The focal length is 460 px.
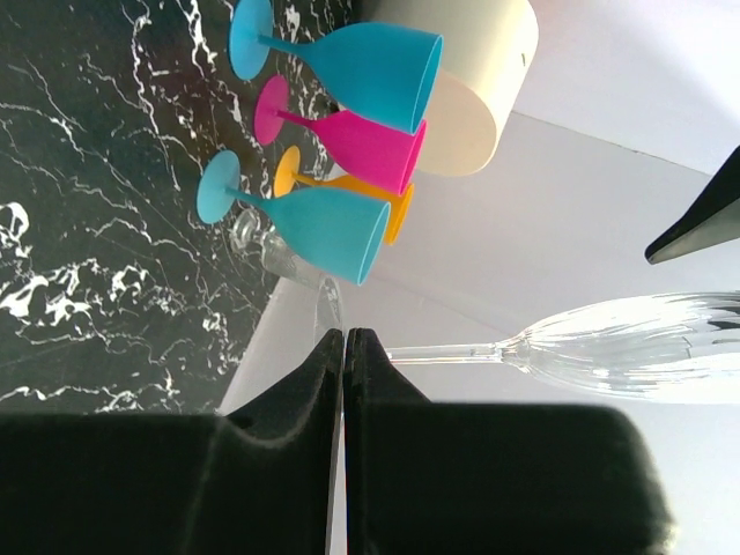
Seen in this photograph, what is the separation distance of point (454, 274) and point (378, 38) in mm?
499

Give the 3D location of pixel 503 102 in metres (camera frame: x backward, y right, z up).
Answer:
(-0.566, 0.166, 0.224)

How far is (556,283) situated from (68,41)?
74.8 centimetres

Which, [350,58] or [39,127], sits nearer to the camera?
[39,127]

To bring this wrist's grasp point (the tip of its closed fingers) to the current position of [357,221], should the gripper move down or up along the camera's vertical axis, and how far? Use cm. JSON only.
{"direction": "up", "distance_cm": 6.9}

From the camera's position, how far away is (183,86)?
0.34 metres

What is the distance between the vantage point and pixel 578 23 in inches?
26.21

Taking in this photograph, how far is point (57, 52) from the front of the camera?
0.23 metres

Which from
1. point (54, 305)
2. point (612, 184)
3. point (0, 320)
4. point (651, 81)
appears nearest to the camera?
point (0, 320)

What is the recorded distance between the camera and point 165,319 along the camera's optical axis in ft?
1.46

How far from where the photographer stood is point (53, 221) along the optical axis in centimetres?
27.2

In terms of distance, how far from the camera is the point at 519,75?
59.1 cm

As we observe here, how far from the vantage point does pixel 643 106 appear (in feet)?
2.48

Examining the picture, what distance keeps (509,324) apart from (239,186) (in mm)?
505

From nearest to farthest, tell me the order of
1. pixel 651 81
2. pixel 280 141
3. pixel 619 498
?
pixel 619 498 → pixel 280 141 → pixel 651 81

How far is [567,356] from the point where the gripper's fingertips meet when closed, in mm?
96

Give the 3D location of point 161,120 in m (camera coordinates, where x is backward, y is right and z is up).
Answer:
(-0.332, -0.154, 0.118)

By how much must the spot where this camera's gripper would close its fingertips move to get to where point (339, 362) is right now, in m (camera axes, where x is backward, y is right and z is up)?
(0.041, 0.001, -0.002)

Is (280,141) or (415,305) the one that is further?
(415,305)

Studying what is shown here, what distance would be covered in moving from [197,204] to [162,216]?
0.05m

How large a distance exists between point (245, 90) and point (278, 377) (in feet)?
1.51

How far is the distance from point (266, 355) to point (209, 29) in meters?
0.51

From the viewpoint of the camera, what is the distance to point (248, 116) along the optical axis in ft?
1.48

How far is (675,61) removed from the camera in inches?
26.15

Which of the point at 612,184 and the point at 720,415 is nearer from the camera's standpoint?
the point at 720,415

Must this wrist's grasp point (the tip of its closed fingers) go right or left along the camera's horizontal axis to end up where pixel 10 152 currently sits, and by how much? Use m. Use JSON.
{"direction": "left", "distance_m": 0.177}

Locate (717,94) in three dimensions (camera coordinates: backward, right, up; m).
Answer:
(-0.688, 0.530, 0.287)
